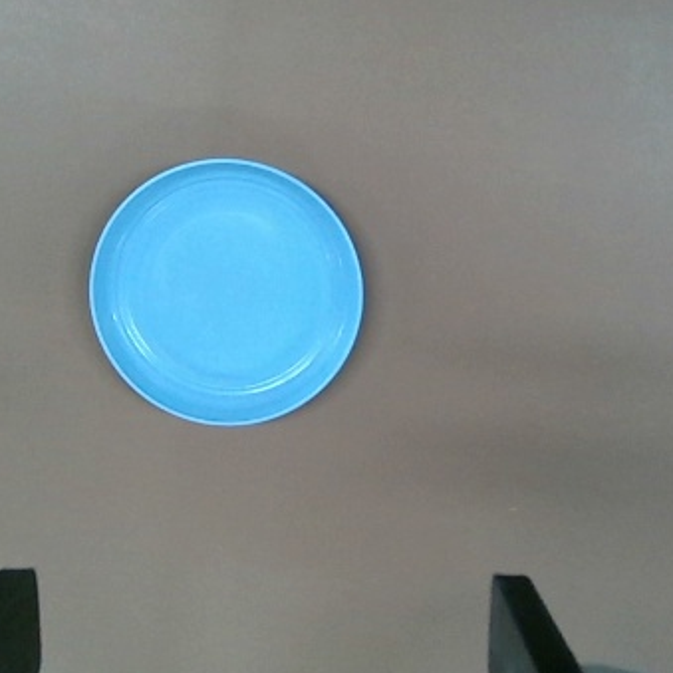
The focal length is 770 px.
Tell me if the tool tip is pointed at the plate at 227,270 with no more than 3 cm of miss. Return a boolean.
false

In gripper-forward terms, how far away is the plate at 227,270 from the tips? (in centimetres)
Looks like 41.6 cm.

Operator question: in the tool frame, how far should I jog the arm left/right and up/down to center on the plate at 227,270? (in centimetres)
You'd move 5.6 cm to the left and 4.0 cm up.

